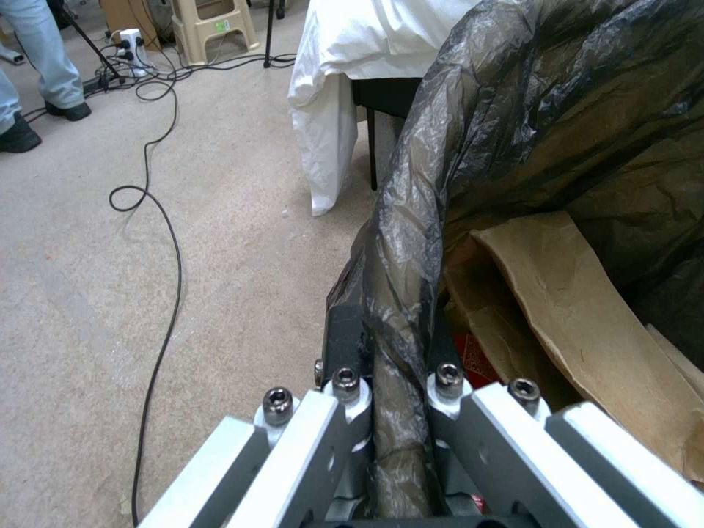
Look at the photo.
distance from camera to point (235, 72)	1.643 metres
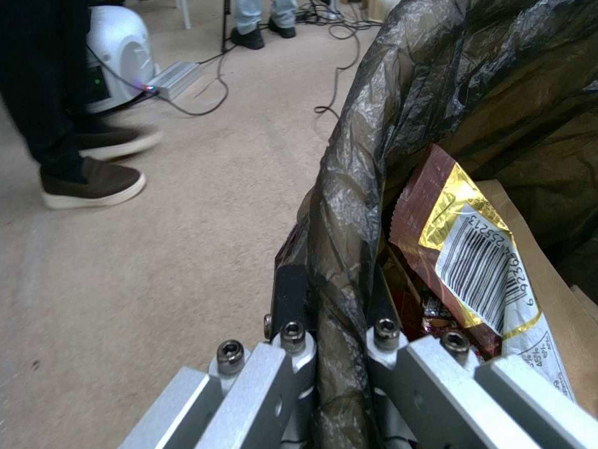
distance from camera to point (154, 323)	0.690 metres
